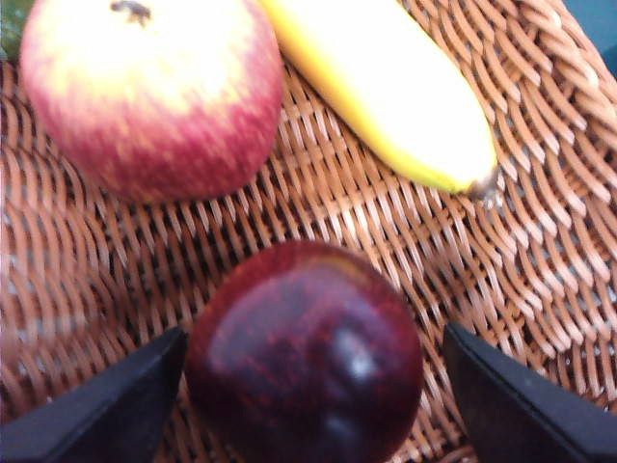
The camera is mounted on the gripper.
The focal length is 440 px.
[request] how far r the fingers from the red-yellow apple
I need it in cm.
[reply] 7.7 cm.
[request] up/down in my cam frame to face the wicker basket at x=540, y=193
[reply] Up.
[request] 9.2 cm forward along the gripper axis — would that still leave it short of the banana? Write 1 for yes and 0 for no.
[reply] 0
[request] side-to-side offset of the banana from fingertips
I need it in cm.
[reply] Right 2.1 cm.
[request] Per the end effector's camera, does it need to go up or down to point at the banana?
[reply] Up.
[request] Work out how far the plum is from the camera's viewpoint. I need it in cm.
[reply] 9.6 cm.
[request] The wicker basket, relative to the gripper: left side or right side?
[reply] Right.
